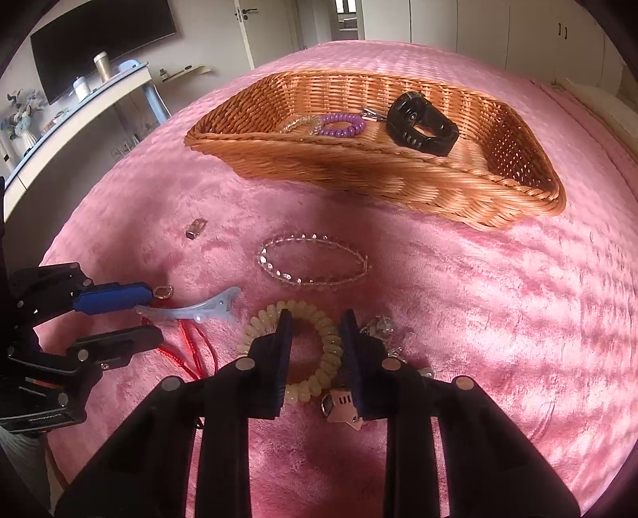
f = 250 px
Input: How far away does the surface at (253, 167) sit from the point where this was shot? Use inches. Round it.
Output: Roughly 7 in.
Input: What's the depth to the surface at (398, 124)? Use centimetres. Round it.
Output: 18 cm, roughly.
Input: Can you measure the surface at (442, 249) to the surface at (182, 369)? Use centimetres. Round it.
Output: roughly 18 cm
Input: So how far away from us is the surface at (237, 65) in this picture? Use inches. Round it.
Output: Somewhere near 60 in.
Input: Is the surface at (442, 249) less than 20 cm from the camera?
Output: Yes
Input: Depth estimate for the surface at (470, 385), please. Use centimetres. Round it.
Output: The depth is 6 cm.
